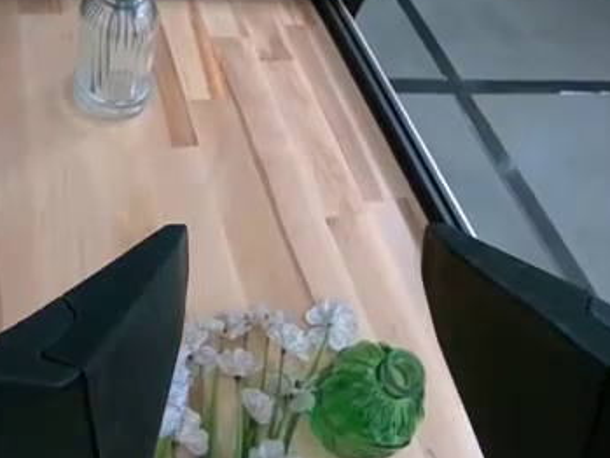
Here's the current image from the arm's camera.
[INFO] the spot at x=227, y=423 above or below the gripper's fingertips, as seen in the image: Below
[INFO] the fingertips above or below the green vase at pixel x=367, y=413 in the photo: Above
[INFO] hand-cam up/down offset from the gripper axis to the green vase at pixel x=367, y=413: Down 19.8 centimetres
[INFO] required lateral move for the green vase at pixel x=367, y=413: Right
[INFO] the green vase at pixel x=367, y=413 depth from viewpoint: 32.6 centimetres
